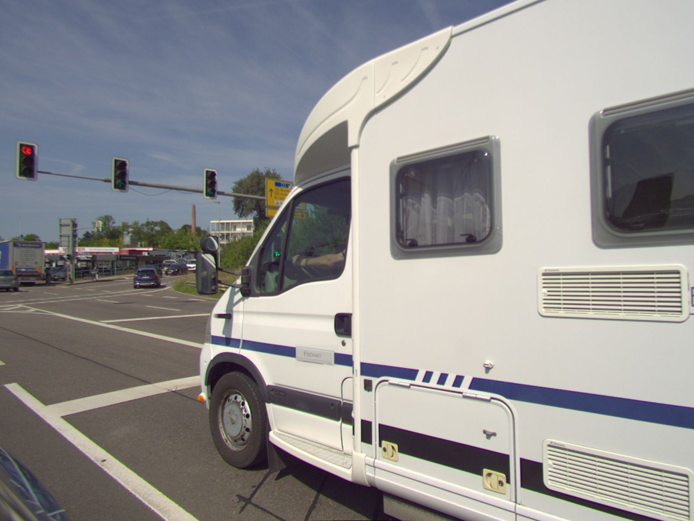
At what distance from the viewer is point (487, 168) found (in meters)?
2.00

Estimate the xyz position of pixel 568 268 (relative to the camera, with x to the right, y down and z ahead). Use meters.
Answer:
(0.85, 0.03, 1.62)

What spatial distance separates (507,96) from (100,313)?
17318 mm

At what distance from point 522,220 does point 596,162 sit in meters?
0.33

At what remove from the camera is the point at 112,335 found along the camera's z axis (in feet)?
32.6

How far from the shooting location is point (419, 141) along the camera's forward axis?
1.96 m

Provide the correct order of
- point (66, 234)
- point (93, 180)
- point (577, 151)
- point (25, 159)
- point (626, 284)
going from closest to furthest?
1. point (626, 284)
2. point (577, 151)
3. point (25, 159)
4. point (93, 180)
5. point (66, 234)

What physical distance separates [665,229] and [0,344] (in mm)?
10933

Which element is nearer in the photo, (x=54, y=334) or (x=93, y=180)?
(x=54, y=334)

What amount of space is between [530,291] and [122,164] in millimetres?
19512

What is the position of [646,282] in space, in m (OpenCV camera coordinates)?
(1.04, 0.07, 1.46)

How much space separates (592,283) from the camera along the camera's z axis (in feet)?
5.14

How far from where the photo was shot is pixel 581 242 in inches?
62.4

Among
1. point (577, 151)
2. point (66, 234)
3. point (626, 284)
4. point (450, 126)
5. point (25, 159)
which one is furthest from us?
point (66, 234)

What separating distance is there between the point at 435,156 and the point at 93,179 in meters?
19.3

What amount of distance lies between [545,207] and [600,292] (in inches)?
14.6

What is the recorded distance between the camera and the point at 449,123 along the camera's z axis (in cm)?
187

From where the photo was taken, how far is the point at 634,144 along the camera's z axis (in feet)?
4.81

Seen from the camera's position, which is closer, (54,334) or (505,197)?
(505,197)

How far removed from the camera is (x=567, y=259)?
1598 mm

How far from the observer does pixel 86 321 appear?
1302cm

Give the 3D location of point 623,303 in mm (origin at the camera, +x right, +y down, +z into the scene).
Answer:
(977, 145, 1484)

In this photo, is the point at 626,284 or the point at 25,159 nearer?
the point at 626,284
